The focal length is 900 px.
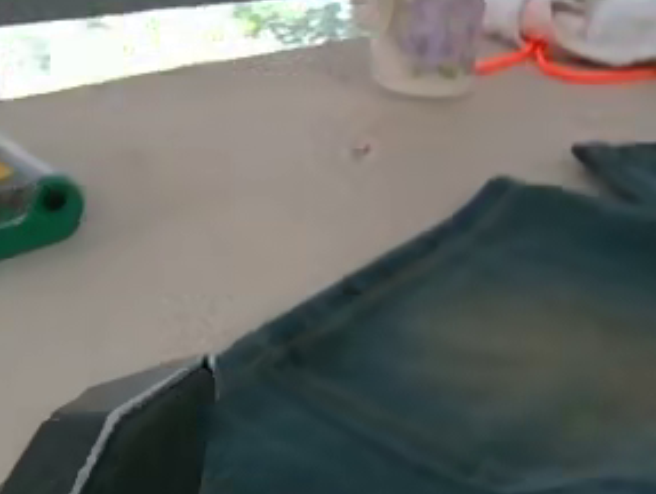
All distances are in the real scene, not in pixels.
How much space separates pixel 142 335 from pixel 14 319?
0.05 m

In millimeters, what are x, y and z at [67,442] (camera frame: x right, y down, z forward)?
(-22, 16, 77)

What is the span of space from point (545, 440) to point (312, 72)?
1.261 feet

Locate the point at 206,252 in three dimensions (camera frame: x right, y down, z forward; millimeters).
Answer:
(-50, 3, 393)

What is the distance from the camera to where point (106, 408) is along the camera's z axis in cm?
8.2

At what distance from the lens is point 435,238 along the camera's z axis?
1.235 feet

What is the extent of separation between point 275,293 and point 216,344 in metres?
0.04

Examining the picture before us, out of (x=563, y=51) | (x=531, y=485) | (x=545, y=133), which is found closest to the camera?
(x=531, y=485)

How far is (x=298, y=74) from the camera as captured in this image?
0.61m

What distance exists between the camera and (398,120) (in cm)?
52.9

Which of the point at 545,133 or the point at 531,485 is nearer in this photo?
the point at 531,485

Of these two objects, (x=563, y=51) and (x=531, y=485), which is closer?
(x=531, y=485)

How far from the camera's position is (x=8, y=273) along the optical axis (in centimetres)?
38.4

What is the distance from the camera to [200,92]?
1.901ft

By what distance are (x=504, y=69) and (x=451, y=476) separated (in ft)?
1.36

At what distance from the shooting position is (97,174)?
18.46 inches

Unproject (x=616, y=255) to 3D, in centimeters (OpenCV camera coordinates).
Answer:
(12.4, 0.3, 37.8)

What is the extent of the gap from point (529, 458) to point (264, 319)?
122 mm

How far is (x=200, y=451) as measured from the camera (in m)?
0.10

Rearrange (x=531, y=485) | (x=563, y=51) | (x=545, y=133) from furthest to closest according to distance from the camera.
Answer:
(x=563, y=51) → (x=545, y=133) → (x=531, y=485)

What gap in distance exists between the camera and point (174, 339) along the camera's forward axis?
335 millimetres

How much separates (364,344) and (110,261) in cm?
12.7
